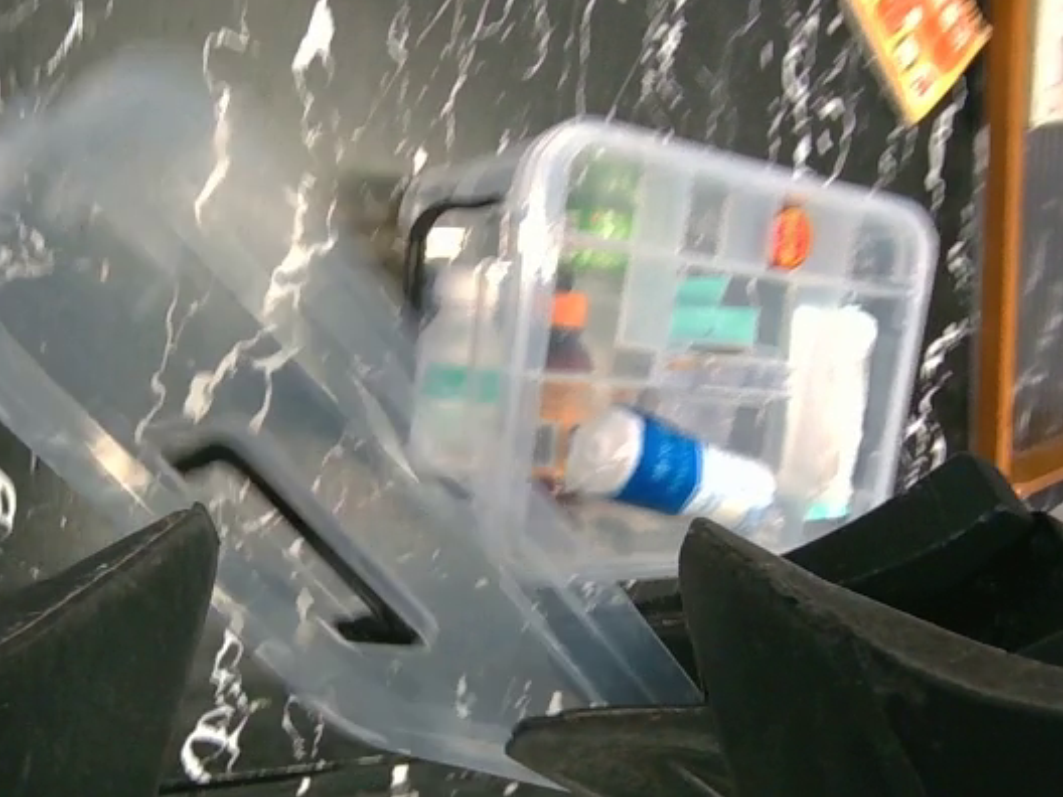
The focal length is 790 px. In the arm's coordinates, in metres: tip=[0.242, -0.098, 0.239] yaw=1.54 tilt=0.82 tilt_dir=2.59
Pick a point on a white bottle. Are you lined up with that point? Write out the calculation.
White bottle: pixel (631, 457)
Where the gripper would land if lowered vertically: (212, 385)
Error right in the image ≈ 0.119 m
Error up in the image ≈ -0.017 m
Image right, in the arm's axes = (cos(yaw), sin(yaw)) = (cos(1.54), sin(1.54)) = (0.031, 1.000)
Image up, in the arm's axes = (-sin(yaw), cos(yaw)) = (-1.000, 0.031)
Move = error right × image right + error up × image up = 0.119 × (0.031, 1.000) + (-0.017) × (-1.000, 0.031) = (0.021, 0.118) m
Target = tip + move = (0.242, -0.098) + (0.021, 0.118) = (0.263, 0.020) m
Length of the move = √(0.021² + 0.118²) = 0.120 m
Lined up (within 0.02 m)? 0.120 ≥ 0.02, so no
